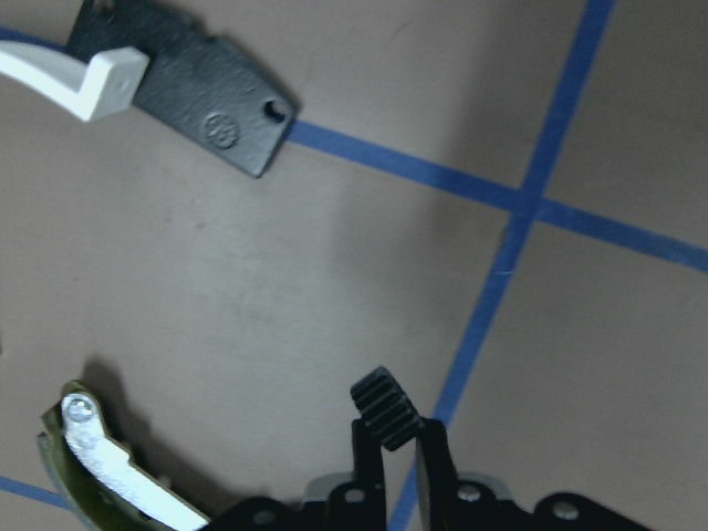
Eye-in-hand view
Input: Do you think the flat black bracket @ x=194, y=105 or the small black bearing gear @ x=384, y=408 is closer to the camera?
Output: I'd say the small black bearing gear.
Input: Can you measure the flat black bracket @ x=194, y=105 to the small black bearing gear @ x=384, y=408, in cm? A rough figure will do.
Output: roughly 14 centimeters
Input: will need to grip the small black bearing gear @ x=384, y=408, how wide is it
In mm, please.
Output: 15 millimeters wide.
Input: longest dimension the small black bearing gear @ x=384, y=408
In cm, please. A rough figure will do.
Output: close to 2 centimeters
